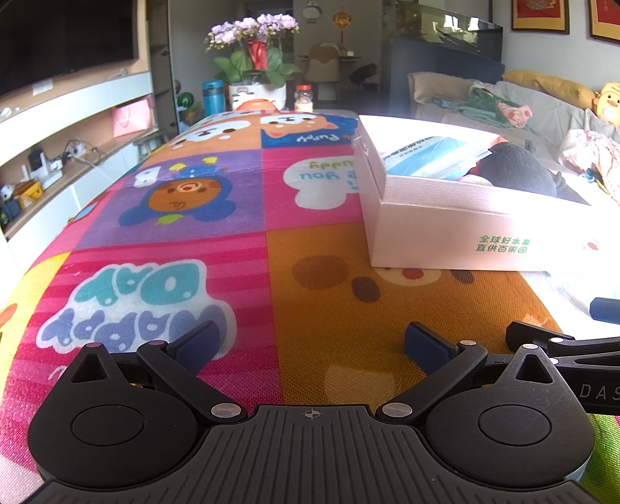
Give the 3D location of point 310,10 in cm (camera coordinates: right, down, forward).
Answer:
(-0.6, -451.5, 390.6)

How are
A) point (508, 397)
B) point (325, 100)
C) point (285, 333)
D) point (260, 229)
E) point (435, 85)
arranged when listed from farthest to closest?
point (325, 100)
point (435, 85)
point (260, 229)
point (285, 333)
point (508, 397)

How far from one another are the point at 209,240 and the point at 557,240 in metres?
0.283

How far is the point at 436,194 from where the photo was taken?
160 mm

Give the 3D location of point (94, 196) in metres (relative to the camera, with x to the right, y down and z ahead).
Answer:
(-1.348, -0.369, 1.412)

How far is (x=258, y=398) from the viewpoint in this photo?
0.123 metres

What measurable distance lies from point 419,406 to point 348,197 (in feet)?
0.785

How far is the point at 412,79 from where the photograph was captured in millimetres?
1644

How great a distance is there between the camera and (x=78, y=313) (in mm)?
151

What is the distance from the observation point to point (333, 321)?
16.1 centimetres

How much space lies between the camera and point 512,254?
0.179 meters

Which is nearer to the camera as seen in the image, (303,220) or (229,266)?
(229,266)

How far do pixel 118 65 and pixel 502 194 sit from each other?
8.201 feet

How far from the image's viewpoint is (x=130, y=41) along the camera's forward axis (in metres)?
1.465

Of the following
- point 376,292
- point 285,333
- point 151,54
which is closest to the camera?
point 285,333

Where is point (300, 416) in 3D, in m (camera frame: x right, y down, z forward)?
(-0.002, 0.037, 0.060)

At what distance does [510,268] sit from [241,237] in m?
0.217

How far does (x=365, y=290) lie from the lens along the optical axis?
180 millimetres

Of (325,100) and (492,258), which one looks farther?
(325,100)

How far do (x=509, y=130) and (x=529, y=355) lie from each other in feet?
4.708

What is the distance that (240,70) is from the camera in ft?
3.337

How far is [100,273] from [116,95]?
2.132 metres

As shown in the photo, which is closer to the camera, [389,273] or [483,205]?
[483,205]
